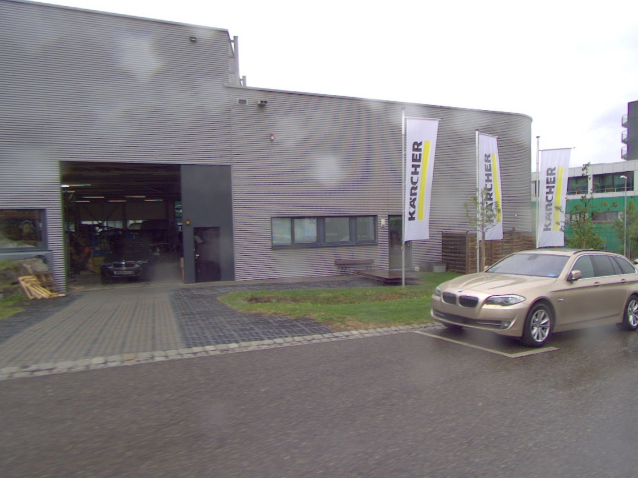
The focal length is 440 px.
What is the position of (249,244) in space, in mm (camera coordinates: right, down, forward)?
(-2835, 206, 18166)

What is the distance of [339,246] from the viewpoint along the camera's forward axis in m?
19.5

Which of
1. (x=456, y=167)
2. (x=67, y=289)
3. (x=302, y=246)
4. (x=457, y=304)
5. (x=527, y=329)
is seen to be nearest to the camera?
(x=527, y=329)

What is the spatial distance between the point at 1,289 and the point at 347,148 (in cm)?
1336

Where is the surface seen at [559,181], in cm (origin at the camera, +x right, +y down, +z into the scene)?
(1016, -233, 1806)

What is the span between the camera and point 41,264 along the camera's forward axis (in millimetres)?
15310

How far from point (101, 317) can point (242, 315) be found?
2.56m

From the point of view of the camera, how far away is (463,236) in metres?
19.0

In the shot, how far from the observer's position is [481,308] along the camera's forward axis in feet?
21.7

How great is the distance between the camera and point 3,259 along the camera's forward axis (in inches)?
553

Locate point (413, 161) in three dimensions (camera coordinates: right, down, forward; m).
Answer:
(3.22, -2.52, 14.70)

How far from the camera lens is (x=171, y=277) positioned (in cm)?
1815

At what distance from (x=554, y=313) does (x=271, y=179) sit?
13.5 metres

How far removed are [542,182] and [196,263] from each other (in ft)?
49.2

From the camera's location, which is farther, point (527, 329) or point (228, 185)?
point (228, 185)

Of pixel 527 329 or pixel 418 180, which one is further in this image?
pixel 418 180

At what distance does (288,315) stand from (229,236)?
1014 cm

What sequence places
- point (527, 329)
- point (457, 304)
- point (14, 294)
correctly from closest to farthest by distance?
1. point (527, 329)
2. point (457, 304)
3. point (14, 294)

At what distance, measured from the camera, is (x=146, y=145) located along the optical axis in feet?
54.7

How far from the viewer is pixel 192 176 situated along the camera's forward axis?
17336 millimetres

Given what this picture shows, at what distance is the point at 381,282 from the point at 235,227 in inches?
250

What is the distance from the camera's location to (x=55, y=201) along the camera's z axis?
15.8 metres
